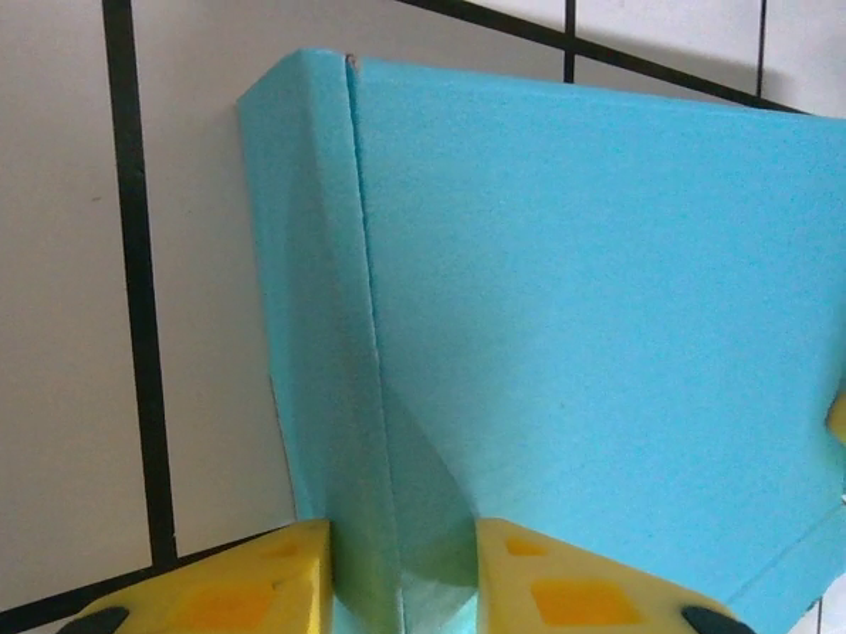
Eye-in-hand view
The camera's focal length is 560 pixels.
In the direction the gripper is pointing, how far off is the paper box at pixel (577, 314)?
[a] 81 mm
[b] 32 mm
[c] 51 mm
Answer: [b]
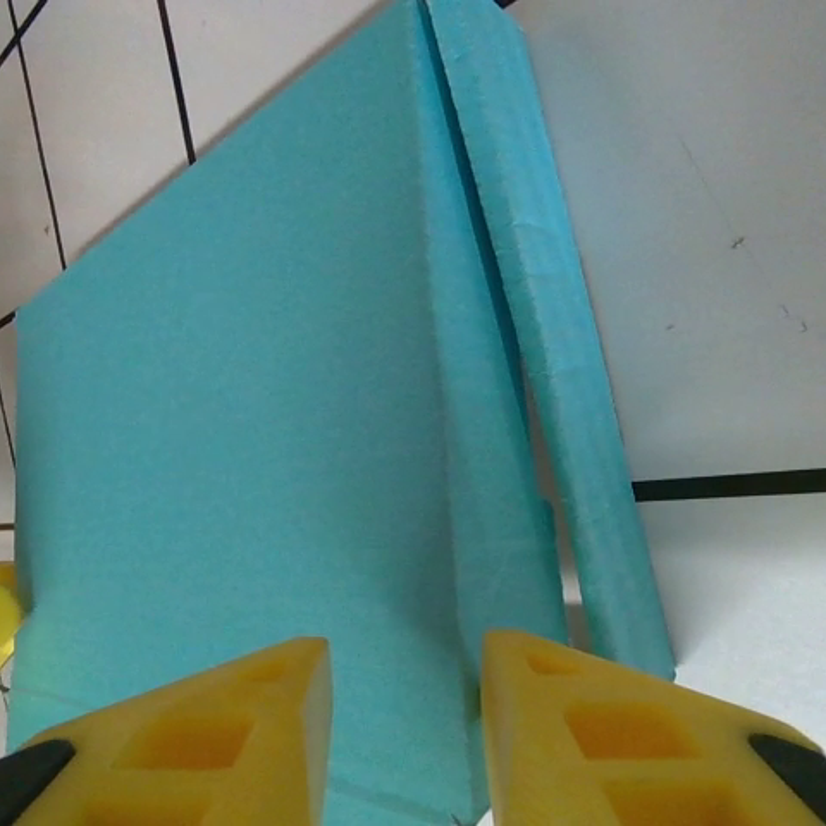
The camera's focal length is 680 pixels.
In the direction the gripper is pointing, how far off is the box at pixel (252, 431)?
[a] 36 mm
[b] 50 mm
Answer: [b]
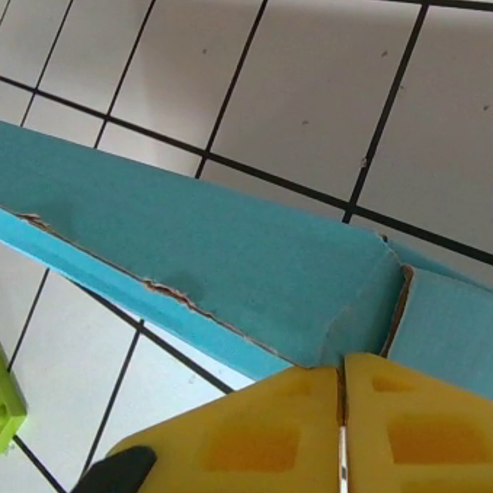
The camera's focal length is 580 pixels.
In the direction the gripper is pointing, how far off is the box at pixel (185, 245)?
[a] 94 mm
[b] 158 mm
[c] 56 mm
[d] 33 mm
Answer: [d]
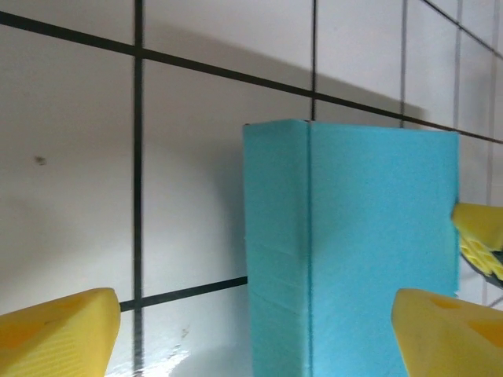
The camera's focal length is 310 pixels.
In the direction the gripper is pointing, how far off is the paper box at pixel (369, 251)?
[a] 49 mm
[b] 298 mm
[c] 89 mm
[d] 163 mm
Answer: [a]
